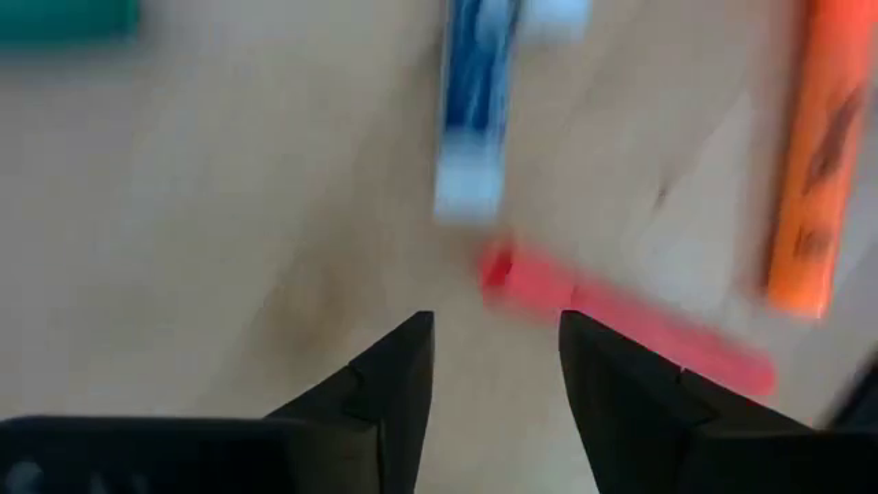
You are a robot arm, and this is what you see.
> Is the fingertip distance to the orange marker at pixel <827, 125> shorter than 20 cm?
Yes.
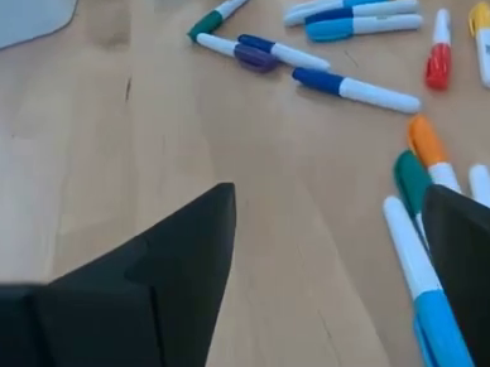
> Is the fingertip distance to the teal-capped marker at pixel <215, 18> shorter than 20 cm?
No.
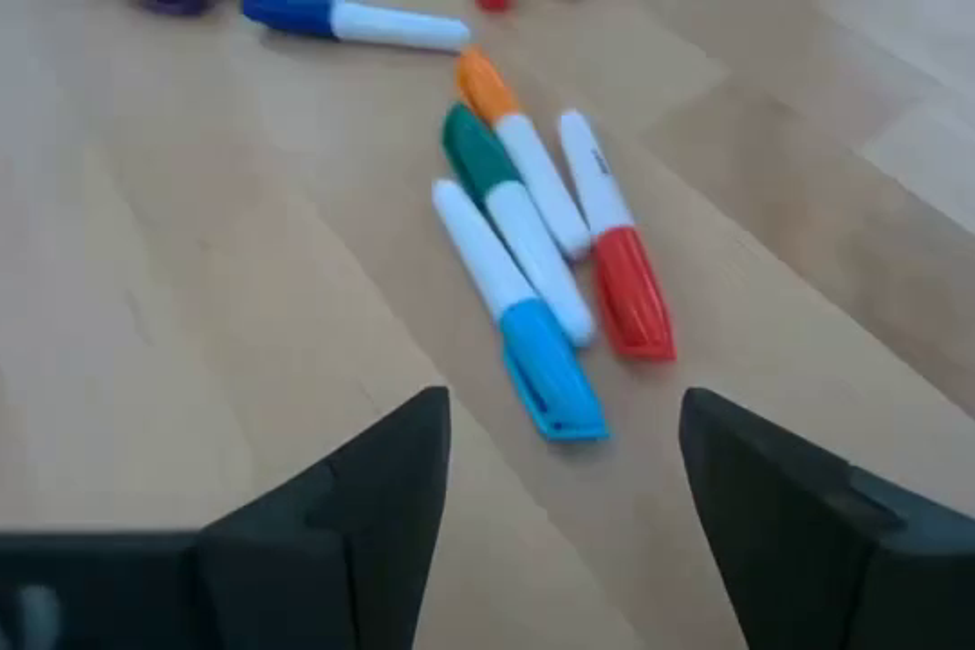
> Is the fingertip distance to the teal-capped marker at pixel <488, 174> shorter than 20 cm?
Yes.
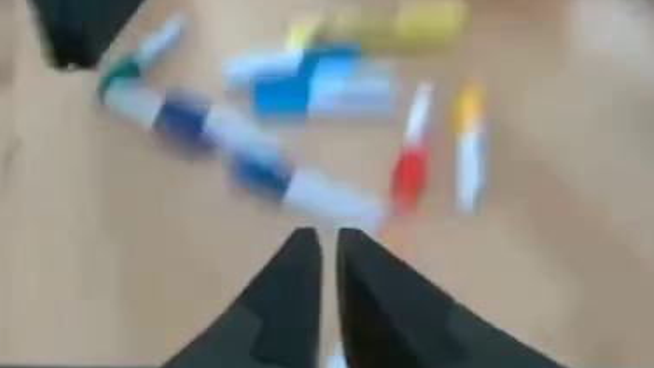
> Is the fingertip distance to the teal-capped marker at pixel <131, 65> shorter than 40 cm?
Yes.
